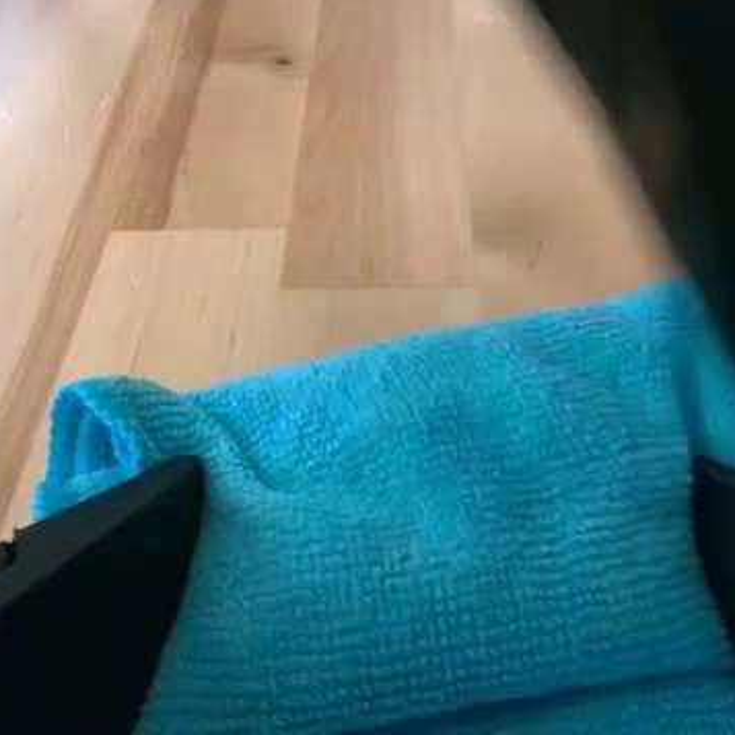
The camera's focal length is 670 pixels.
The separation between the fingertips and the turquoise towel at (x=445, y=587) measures 2.1 centimetres.
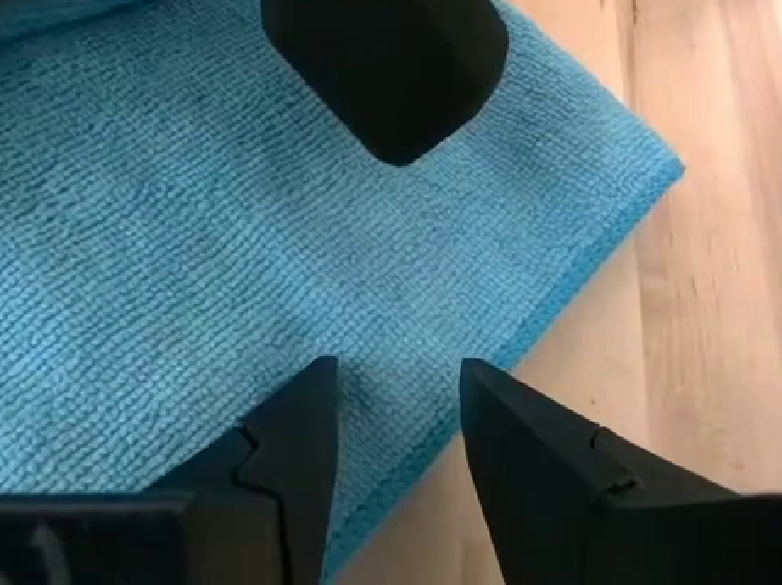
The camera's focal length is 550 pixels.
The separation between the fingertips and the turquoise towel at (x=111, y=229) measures 6.6 centimetres.
